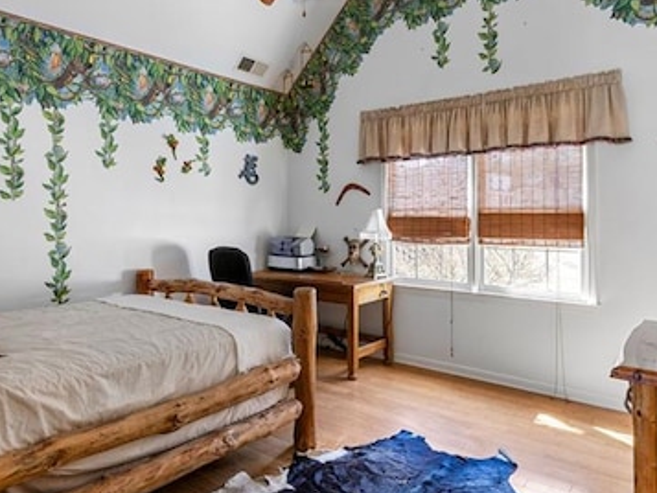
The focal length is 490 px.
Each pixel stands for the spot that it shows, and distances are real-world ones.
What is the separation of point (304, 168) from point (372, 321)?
1.68 metres

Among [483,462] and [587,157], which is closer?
[483,462]

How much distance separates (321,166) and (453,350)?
213 cm

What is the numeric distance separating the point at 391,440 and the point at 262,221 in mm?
2626

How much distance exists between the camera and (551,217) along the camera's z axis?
3.64 meters

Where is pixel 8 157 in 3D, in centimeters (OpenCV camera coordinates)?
(-208, -58, 306)

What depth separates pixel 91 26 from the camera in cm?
335

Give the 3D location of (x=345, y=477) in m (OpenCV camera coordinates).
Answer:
(0.08, 1.15, 2.51)

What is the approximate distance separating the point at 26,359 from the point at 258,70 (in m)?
3.51

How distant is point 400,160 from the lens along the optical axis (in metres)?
4.37

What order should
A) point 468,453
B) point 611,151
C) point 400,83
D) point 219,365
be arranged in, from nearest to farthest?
point 219,365 < point 468,453 < point 611,151 < point 400,83

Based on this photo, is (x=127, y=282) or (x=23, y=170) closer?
(x=23, y=170)

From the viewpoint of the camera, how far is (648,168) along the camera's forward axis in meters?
3.26

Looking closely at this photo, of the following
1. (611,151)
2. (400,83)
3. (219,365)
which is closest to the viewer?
(219,365)

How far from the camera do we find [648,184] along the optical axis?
3265mm

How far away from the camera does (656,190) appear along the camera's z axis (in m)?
3.24

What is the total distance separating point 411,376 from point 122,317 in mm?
2377

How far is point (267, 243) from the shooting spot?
16.2ft

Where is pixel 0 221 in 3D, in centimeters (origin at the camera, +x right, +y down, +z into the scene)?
(-211, -16, 306)

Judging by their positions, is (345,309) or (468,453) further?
(345,309)

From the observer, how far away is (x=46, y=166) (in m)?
3.26

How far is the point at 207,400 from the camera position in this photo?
2.23 meters

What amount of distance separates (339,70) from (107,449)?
3.84 metres
